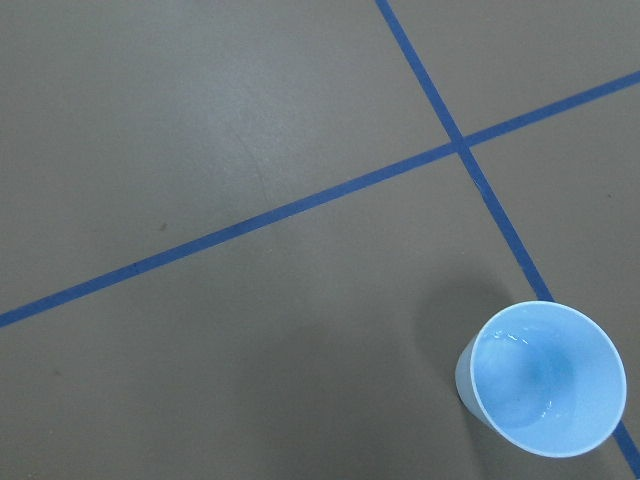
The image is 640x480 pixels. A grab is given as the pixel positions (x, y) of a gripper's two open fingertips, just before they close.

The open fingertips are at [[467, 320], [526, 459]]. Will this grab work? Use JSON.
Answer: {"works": true}

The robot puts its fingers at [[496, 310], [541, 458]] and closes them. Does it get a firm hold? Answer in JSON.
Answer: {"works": true}

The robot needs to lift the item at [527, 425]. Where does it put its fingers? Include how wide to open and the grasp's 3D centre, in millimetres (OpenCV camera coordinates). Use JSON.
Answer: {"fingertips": [[483, 315], [529, 458]], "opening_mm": 90, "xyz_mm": [119, 94, 297]}

